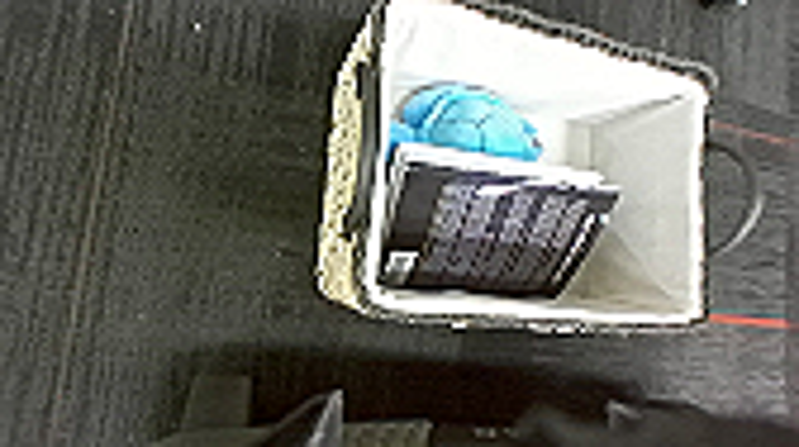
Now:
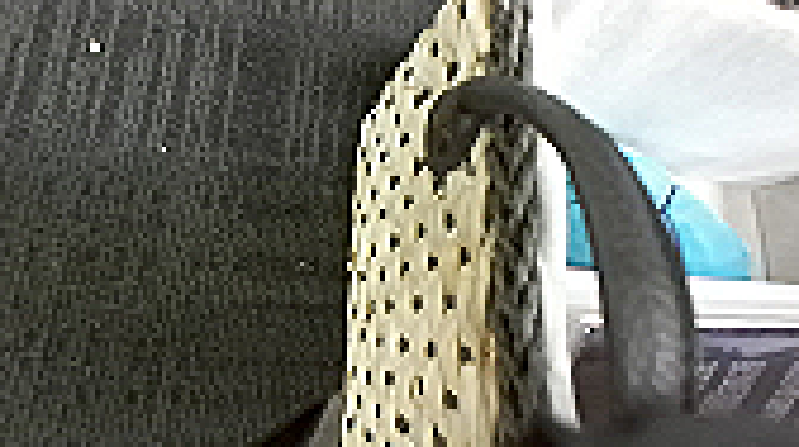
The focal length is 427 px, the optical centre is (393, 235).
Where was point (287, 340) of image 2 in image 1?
[295, 185]
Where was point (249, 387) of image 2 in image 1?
[276, 206]
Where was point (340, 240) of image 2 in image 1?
[324, 137]
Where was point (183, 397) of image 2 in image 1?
[244, 206]
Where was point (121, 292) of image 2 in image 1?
[215, 154]
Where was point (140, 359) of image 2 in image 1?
[225, 186]
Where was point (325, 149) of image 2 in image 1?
[319, 87]
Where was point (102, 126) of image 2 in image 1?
[204, 70]
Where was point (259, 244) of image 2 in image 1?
[282, 137]
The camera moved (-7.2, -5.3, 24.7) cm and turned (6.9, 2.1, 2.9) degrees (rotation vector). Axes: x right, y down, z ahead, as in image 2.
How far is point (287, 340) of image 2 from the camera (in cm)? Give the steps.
Match in image 1: (295, 185)
Lens distortion: small
With the camera's turn undone = (295, 185) rotated by (-6.9, -2.1, -2.9) degrees = (278, 242)
Parallax in y = 242 - 340 = -98 px
Pixels from centre = 242 - 235 = 7 px
Depth = (focal length × move down - pixels from centre × move ahead) / parallax = (427 × (-5.3) - 7 × 24.7) / (-98) = (-2263.1 - 172.9) / (-98) = -2436 / (-98) = 24.9 cm
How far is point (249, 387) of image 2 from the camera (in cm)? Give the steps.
Match in image 1: (276, 206)
Lens distortion: small
With the camera's turn undone = (276, 206) rotated by (-6.9, -2.1, -2.9) degrees = (259, 264)
Parallax in y = 264 - 387 = -123 px
Pixels from centre = 264 - 235 = 29 px
Depth = (focal length × move down - pixels from centre × move ahead) / parallax = (427 × (-5.3) - 29 × 24.7) / (-123) = (-2263.1 - 716.3) / (-123) = -2979.4 / (-123) = 24.2 cm
